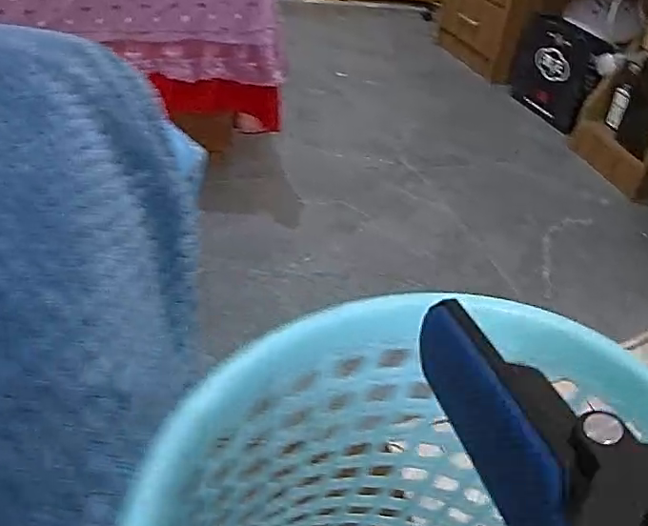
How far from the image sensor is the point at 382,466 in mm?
324

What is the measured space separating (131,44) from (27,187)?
0.77m

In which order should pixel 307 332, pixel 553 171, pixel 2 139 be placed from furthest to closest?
pixel 553 171, pixel 2 139, pixel 307 332

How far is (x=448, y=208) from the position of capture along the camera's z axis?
129.2 centimetres

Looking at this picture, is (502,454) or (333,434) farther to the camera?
(333,434)

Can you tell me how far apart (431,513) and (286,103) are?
1.34m

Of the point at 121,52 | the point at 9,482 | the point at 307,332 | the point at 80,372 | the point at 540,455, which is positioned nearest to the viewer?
the point at 540,455

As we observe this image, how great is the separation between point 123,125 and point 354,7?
2264mm

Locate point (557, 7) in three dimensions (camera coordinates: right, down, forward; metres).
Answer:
(0.870, -0.824, 1.819)

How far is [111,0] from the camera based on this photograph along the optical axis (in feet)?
2.82

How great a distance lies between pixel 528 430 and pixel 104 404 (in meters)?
0.16

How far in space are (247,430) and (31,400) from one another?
0.09m

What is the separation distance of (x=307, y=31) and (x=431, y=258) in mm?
1251

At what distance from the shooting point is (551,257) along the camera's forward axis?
1216 millimetres

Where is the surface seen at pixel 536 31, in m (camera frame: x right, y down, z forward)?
(0.745, -0.710, 1.767)

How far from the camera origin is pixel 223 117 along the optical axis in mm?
1112

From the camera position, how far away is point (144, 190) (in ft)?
1.25

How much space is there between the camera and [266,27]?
97.1 cm

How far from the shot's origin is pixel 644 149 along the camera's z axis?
56.80 inches

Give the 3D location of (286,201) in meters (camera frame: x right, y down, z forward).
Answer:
(-0.077, -0.125, 1.194)

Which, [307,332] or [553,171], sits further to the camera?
[553,171]

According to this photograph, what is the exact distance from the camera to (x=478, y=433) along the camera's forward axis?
9.8 cm

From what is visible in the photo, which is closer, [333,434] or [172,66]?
[333,434]
